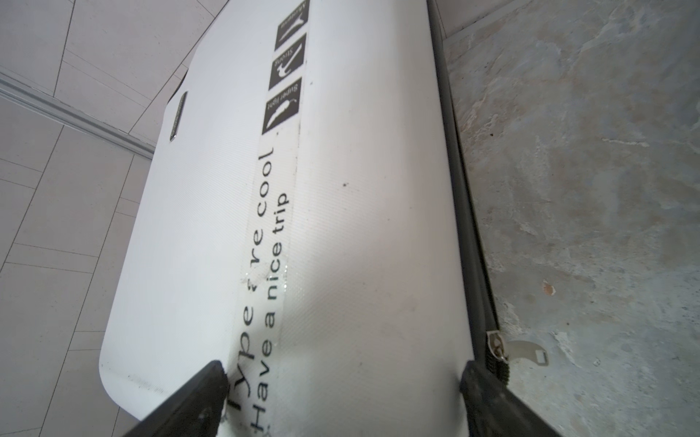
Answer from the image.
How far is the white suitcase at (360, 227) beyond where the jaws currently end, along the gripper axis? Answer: 1.7 cm
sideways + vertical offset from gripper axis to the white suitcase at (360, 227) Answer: right: 0.9 cm and up: 5.1 cm
